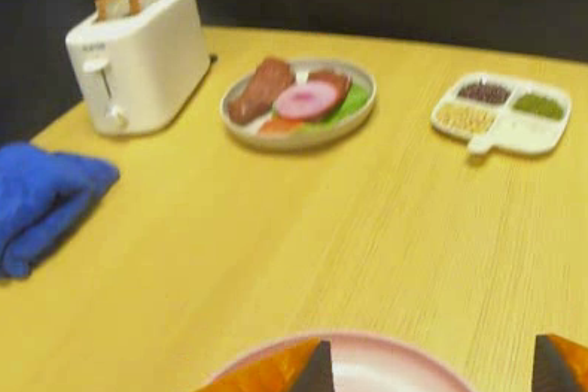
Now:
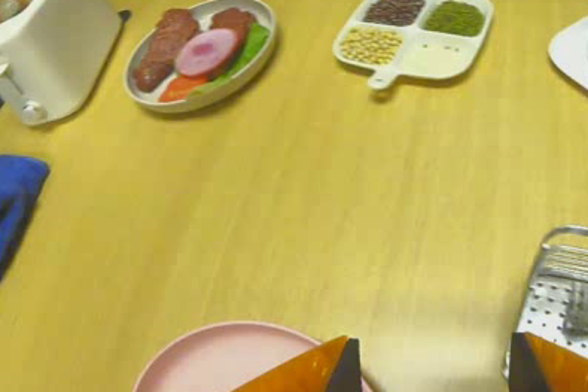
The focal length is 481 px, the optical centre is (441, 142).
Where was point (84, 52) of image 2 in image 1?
[179, 76]
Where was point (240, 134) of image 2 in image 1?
[336, 176]
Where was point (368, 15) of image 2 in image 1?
[461, 94]
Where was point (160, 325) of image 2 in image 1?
[232, 336]
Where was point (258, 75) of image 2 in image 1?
[356, 129]
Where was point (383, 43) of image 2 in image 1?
[476, 118]
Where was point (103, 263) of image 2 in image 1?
[171, 269]
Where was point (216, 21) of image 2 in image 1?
[314, 77]
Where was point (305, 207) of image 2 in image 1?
[405, 245]
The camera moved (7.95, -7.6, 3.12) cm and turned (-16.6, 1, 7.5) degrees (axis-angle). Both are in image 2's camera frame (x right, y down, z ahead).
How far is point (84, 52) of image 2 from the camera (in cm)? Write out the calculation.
In image 1: (179, 76)
Lens distortion: too large to triangulate
Estimated depth ≈ 46.5 cm
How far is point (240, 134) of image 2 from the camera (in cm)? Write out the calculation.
In image 1: (336, 176)
Lens distortion: too large to triangulate
Estimated depth ≈ 43.9 cm
